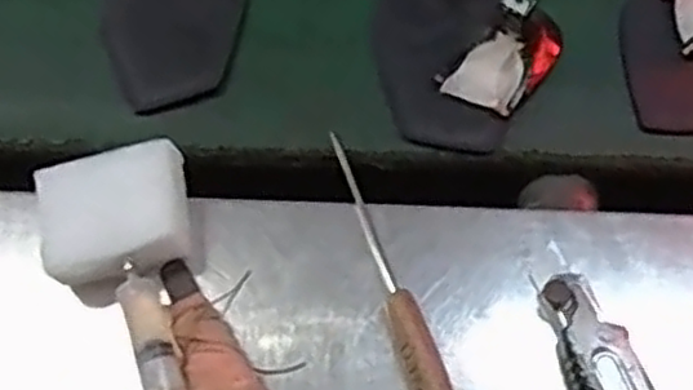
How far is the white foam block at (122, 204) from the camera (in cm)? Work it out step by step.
Edge pixels: (38, 228), (187, 192)
Real size ~ 7.3 cm
Size in the image = sqrt((187 - 38)**2 + (228 - 192)**2) = 153 px
Focal length ~ 880 px
Depth = focal length * real size / size in the image = 880 * 7.3 / 153 = 42.0 cm
